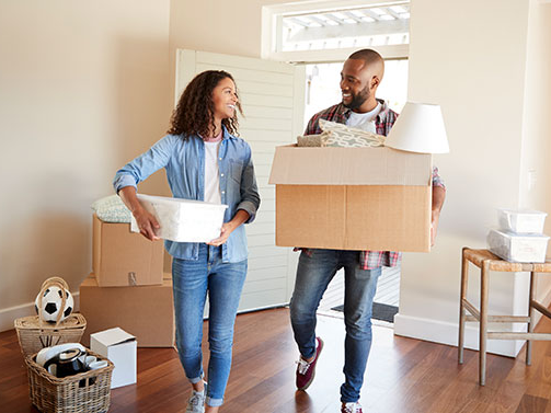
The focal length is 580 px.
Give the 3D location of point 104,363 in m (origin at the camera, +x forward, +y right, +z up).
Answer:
(2.39, -0.70, -0.64)

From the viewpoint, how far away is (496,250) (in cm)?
291

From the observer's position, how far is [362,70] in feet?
7.28

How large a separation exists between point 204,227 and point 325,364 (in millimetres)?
1470

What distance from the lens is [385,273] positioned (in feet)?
18.8

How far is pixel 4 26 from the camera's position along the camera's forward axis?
3.32 meters

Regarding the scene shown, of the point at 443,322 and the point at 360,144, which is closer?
the point at 360,144

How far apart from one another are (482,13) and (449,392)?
2010 millimetres

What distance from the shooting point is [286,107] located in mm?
4003

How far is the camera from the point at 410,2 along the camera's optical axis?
11.3ft

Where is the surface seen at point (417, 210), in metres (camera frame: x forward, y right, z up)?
(1.84, 0.45, -0.01)

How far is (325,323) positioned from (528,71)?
76.0 inches

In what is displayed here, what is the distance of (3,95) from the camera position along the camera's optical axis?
3.34 meters

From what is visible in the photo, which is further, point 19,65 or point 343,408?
point 19,65

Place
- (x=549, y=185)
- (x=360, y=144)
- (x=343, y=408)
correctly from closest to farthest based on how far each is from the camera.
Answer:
(x=360, y=144) < (x=343, y=408) < (x=549, y=185)

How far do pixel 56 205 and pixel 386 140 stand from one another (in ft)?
8.27

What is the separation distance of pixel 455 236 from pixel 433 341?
0.64 m

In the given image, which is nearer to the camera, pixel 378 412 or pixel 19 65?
pixel 378 412

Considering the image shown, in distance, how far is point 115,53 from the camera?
13.0 ft

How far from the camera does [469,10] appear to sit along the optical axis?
126 inches

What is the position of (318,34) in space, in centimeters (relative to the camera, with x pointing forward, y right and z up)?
(406, 30, 120)

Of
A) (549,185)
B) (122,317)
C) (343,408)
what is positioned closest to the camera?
(343,408)

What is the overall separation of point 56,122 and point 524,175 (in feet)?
9.17
